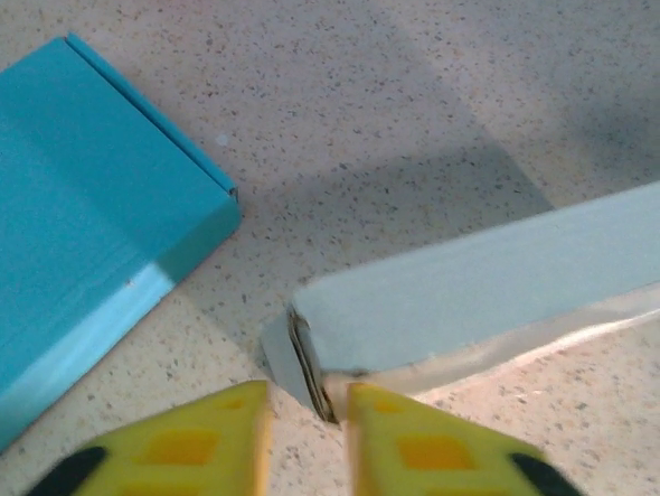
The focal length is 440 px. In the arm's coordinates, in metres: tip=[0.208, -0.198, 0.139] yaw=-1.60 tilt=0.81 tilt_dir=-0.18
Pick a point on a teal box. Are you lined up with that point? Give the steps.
Teal box: pixel (82, 203)
Where the gripper would land, going straight down: (307, 406)
Offset right in the image ~ -0.093 m
Offset up in the image ~ 0.086 m
Image right, in the arm's axes = (cos(yaw), sin(yaw)) = (cos(-1.60), sin(-1.60)) = (-0.029, -1.000)
Image up, in the arm's axes = (-sin(yaw), cos(yaw)) = (1.000, -0.029)
Move = offset right * image right + offset up * image up = -0.093 * (-0.029, -1.000) + 0.086 * (1.000, -0.029) = (0.089, 0.091) m
Goal = tip + move = (0.208, -0.198) + (0.089, 0.091) = (0.297, -0.107) m
Length of the move = sqrt(0.089**2 + 0.091**2) = 0.127 m
Lined up (within 0.02 m)? 0.127 >= 0.02, so no
